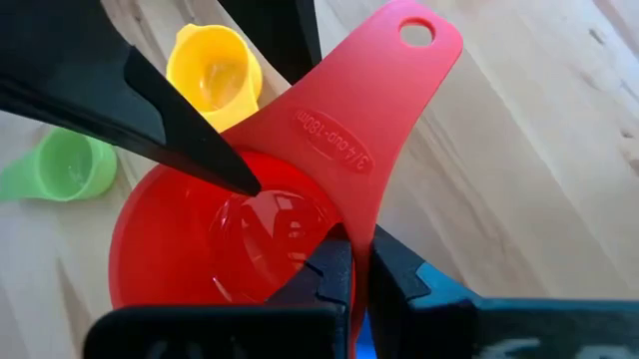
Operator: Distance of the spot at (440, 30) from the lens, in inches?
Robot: roughly 3.9in
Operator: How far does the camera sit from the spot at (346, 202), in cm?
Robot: roughly 8.9cm
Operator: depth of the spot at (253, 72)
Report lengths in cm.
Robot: roughly 24.9cm
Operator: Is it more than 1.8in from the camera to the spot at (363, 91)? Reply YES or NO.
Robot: YES
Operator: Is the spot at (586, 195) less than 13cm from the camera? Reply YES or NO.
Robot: NO
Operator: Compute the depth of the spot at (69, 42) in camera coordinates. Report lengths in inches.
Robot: roughly 2.0in
